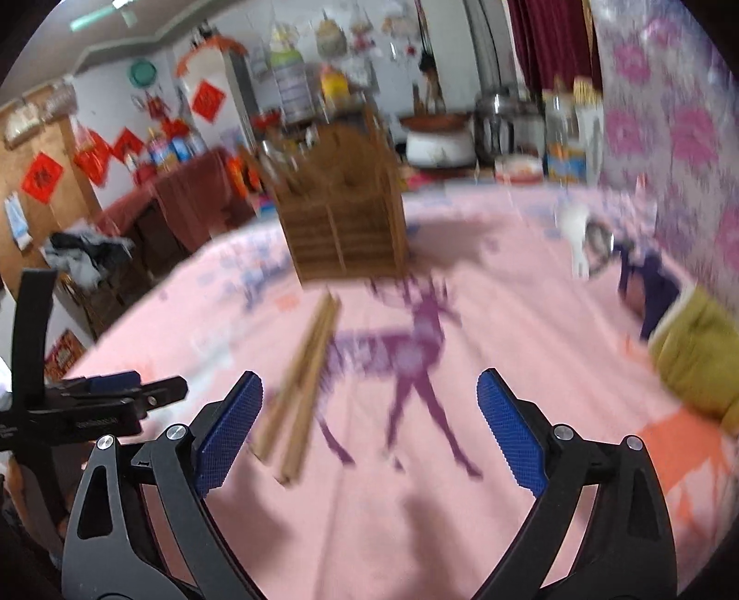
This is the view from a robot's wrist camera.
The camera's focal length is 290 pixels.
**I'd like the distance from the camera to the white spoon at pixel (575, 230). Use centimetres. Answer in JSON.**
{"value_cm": 34.2}

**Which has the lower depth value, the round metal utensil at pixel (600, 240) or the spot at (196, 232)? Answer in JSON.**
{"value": "round metal utensil at pixel (600, 240)"}

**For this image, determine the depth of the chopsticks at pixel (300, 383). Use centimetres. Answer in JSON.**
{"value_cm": 23.3}

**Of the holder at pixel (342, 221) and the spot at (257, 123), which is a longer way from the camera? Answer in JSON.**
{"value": "spot at (257, 123)"}

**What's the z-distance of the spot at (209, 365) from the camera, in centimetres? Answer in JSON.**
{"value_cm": 26.9}

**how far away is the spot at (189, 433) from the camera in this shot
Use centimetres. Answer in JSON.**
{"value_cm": 6.4}

